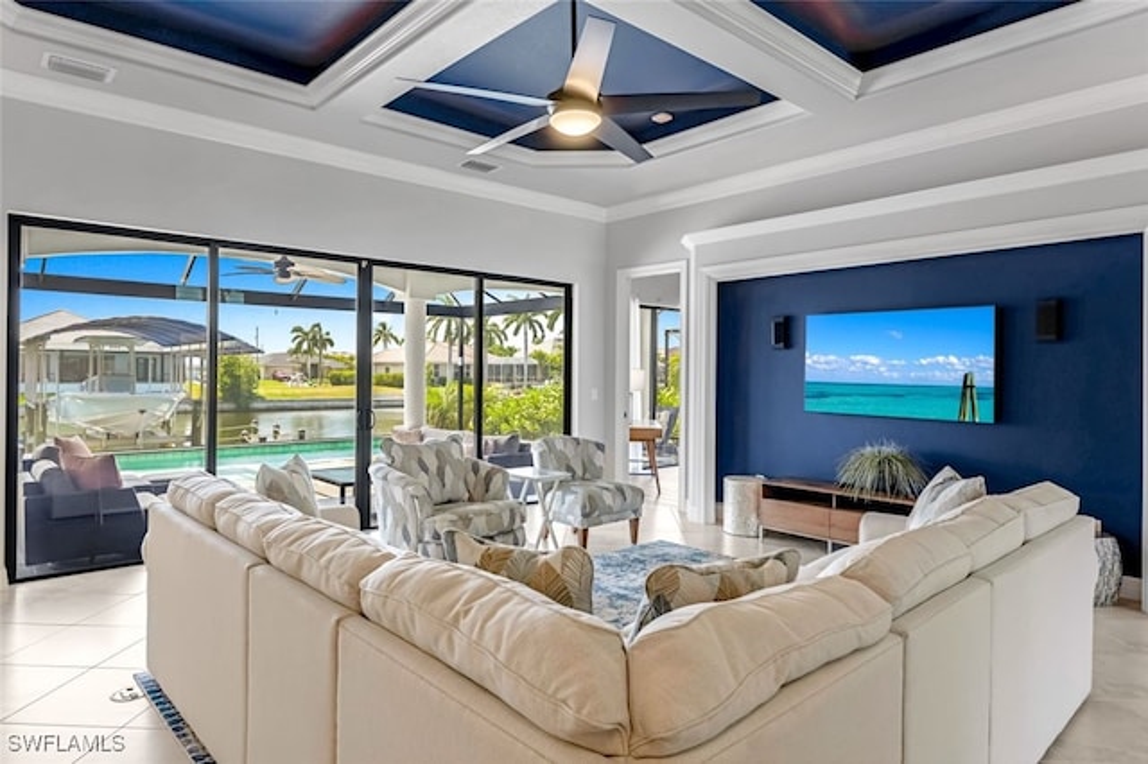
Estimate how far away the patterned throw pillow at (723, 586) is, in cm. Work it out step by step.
Edge pixels: (638, 608), (799, 552)
Actual size ≈ 37.5 cm
Size in the image = sqrt((799 - 638)^2 + (608 - 552)^2) = 170 px
Focal length ≈ 710 px
Distance from the camera = focal length * actual size / size in the image = 710 * 37.5 / 170 = 156.6 cm
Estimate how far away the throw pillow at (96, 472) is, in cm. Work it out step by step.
Edge pixels: (63, 469), (118, 468)
Actual size ≈ 36.2 cm
Size in the image = sqrt((118 - 63)^2 + (469 - 468)^2) = 55 px
Distance from the camera = focal length * actual size / size in the image = 710 * 36.2 / 55 = 467.3 cm
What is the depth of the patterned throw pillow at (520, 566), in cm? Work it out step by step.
Edge pixels: (446, 530), (593, 589)
Actual size ≈ 37.4 cm
Size in the image = sqrt((593 - 446)^2 + (589 - 530)^2) = 158 px
Distance from the camera = focal length * actual size / size in the image = 710 * 37.4 / 158 = 168.1 cm
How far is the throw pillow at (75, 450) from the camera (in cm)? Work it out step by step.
Edge pixels: (58, 451), (92, 452)
Actual size ≈ 22.2 cm
Size in the image = sqrt((92 - 58)^2 + (452 - 451)^2) = 34 px
Distance from the camera = focal length * actual size / size in the image = 710 * 22.2 / 34 = 463.6 cm
